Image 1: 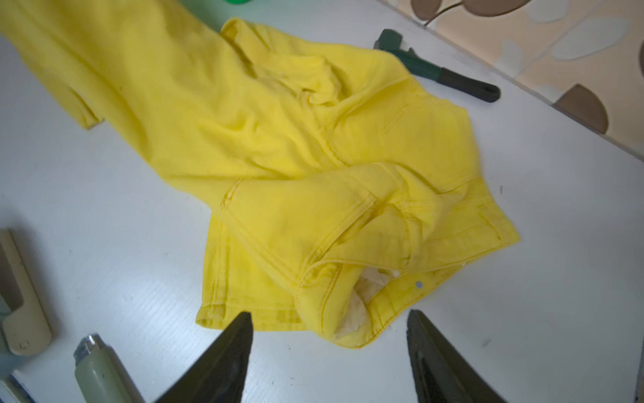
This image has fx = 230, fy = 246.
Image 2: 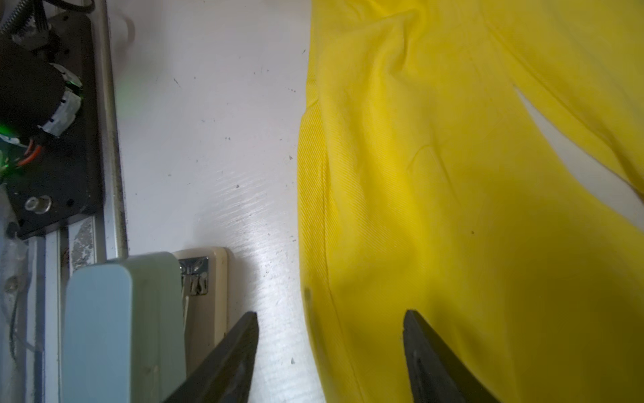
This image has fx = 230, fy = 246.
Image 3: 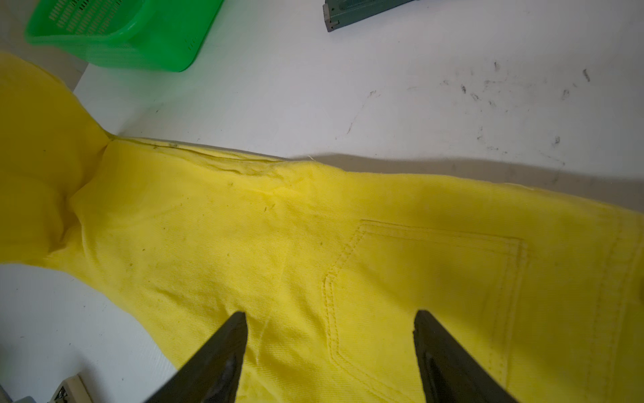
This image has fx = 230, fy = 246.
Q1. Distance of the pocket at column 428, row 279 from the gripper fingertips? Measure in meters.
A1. I estimate 0.116 m.

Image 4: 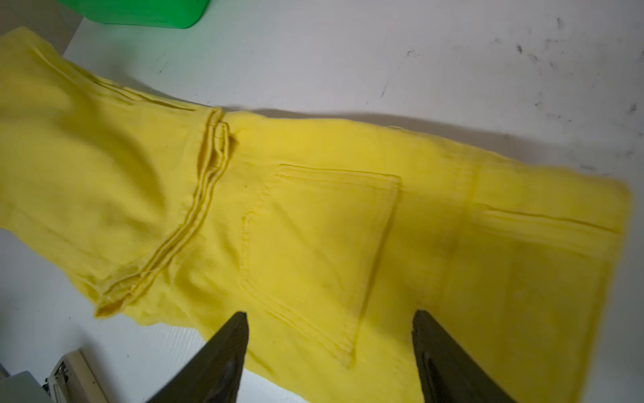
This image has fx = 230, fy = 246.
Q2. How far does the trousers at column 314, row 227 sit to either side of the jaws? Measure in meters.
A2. Probably 0.010 m to the left.

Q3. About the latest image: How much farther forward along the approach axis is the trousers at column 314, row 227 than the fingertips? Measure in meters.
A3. 0.090 m in the pointing direction.

